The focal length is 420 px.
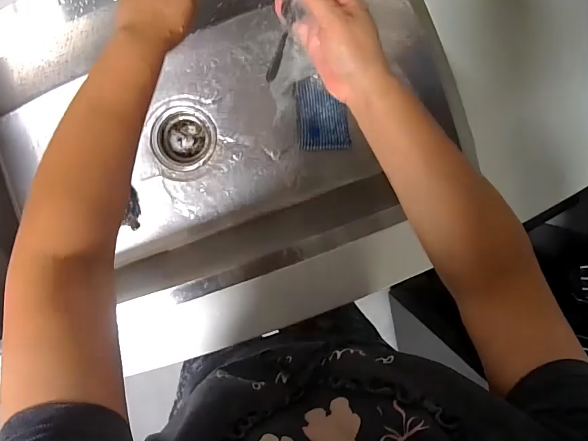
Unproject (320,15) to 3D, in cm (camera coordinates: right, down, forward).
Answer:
(2.6, -16.7, 31.6)

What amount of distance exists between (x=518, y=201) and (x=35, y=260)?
587mm

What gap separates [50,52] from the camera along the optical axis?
47.7 centimetres

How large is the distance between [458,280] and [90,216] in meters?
0.280

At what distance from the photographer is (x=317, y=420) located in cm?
30.2

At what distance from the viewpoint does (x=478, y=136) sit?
0.519 metres

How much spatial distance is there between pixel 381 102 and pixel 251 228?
0.416 metres

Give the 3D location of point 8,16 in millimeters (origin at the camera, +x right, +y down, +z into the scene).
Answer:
(-464, -337, 510)

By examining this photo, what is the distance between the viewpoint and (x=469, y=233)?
1.015 ft

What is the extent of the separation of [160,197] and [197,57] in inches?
9.57

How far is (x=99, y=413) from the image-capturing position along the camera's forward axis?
7.27 inches

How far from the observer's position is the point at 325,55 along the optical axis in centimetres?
33.3

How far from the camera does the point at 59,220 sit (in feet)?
0.738

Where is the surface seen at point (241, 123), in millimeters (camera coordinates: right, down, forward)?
(-85, -160, 671)

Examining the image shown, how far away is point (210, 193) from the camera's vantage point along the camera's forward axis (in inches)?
26.81

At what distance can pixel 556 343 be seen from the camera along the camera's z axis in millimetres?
247
